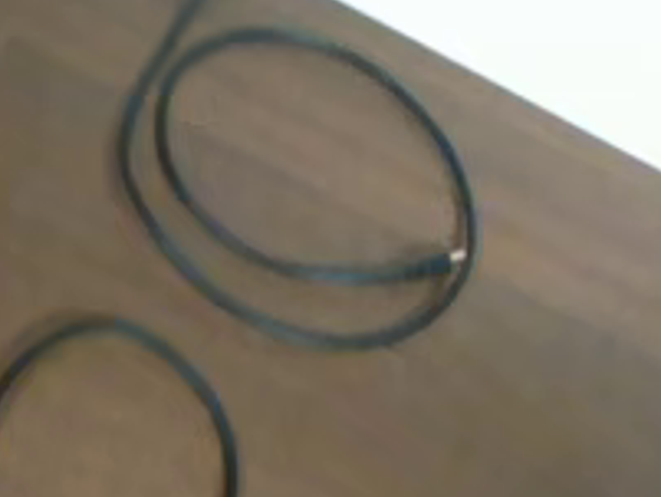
the surface at column 44, row 294 camera depth	51.2 cm
the surface at column 603, row 34 minus the surface at column 18, row 350 depth	18.4 cm
the surface at column 221, row 478 depth estimate	49.6 cm
the surface at column 531, row 307 z-depth	63.0 cm
depth of the surface at column 468, row 465	55.6 cm
estimated 3D distance, the surface at column 44, row 294 to the surface at column 468, row 465	23.4 cm
the surface at column 445, row 4 z-depth	68.8 cm
distance between the surface at column 445, row 4 and the surface at column 221, row 478	34.2 cm
